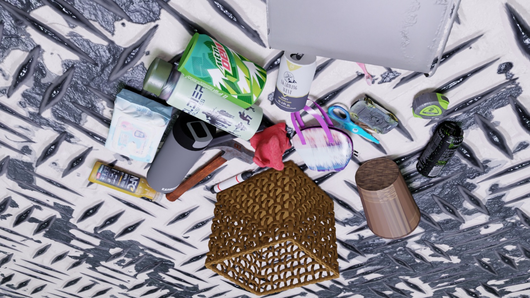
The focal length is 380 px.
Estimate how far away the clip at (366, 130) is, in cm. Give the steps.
Opposite edges: (361, 122), (377, 143)
Physical size parallel to the image plane ≈ 5.8 cm
Size in the image = √((377 − 361)² + (143 − 122)²) = 26 px
Distance = focal length × physical size ÷ size in the image = 380 × 5.8 ÷ 26 = 84.8 cm
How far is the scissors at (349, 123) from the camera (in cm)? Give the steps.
Opposite edges: (330, 106), (378, 143)
Physical size parallel to the image plane ≈ 12.9 cm
Size in the image = √((378 − 330)² + (143 − 106)²) = 61 px
Distance = focal length × physical size ÷ size in the image = 380 × 12.9 ÷ 61 = 80.4 cm
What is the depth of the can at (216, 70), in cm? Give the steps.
Opposite edges: (185, 49), (262, 92)
Physical size parallel to the image plane ≈ 15.8 cm
Size in the image = √((262 − 185)² + (92 − 49)²) = 88 px
Distance = focal length × physical size ÷ size in the image = 380 × 15.8 ÷ 88 = 68.2 cm
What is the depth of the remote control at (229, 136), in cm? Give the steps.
Opposite edges: (209, 142), (264, 124)
Physical size parallel to the image plane ≈ 12.7 cm
Size in the image = √((264 − 209)² + (142 − 124)²) = 58 px
Distance = focal length × physical size ÷ size in the image = 380 × 12.7 ÷ 58 = 83.2 cm
